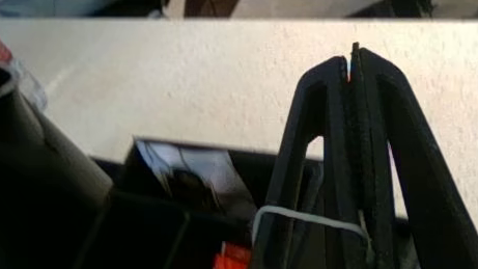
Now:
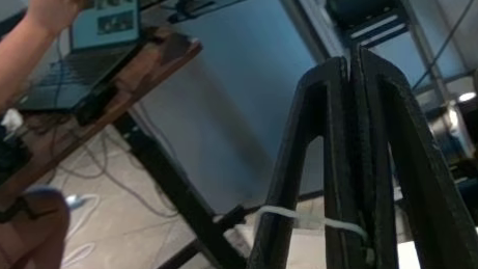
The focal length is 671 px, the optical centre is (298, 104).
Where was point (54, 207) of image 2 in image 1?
out of view
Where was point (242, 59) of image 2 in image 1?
out of view
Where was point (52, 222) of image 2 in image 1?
out of view
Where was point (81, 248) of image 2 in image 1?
out of view
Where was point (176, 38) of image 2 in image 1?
out of view
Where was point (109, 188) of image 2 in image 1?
out of view
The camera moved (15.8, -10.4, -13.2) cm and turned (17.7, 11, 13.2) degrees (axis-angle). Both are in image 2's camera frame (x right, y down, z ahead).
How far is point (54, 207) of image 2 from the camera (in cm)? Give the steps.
Match in image 1: out of view, so can't triangulate
Estimated depth ≈ 157.5 cm
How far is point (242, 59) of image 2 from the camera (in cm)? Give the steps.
Match in image 1: out of view, so can't triangulate
Estimated depth ≈ 179.9 cm
